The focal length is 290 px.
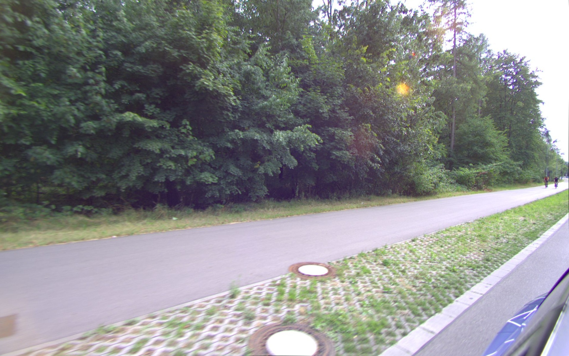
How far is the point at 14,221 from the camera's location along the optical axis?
269 inches

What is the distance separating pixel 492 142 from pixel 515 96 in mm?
19228

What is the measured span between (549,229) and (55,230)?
12.9m

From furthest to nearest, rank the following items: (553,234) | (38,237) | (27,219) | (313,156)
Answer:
(313,156) > (553,234) > (27,219) > (38,237)

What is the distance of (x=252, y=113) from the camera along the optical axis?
1271 cm

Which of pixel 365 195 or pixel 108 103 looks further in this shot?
pixel 365 195

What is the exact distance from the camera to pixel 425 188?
17.2 meters

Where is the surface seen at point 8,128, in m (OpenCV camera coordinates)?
(-6.60, -1.08, 7.13)

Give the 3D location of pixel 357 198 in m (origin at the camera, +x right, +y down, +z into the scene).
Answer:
(3.75, 1.14, 14.37)

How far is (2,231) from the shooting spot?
629 cm

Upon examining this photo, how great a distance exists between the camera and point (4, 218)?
6768 millimetres

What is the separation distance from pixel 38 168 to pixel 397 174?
17.1 meters

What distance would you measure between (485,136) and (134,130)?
107ft

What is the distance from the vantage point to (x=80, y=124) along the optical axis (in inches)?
302

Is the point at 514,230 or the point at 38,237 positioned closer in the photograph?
the point at 38,237

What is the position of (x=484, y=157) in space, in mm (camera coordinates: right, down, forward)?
(20760, -1633, 29948)

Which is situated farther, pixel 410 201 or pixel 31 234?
pixel 410 201

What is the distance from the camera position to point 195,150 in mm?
9754

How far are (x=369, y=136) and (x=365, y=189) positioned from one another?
14.6ft

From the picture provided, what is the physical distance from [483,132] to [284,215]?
2997 centimetres

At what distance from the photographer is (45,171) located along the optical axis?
8.13 meters

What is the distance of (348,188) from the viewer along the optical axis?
16.7 metres

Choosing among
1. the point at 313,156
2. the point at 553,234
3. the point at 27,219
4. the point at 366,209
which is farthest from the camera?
the point at 313,156
